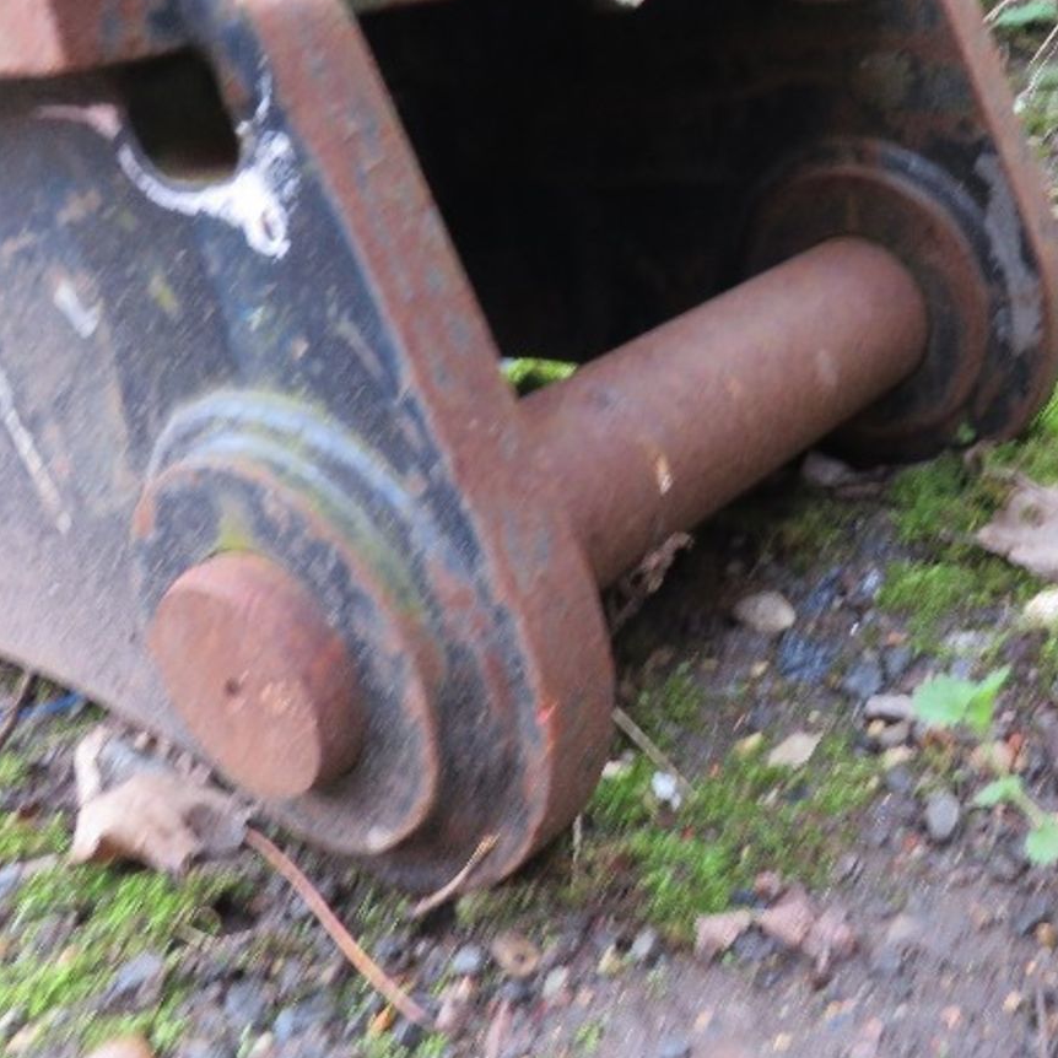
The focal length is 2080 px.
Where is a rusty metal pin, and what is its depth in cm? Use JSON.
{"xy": [258, 676], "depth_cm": 68.9}
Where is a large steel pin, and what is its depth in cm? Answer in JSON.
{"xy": [724, 398], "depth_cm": 85.0}
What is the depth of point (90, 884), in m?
0.789
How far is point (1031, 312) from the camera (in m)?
0.977
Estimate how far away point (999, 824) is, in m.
0.787
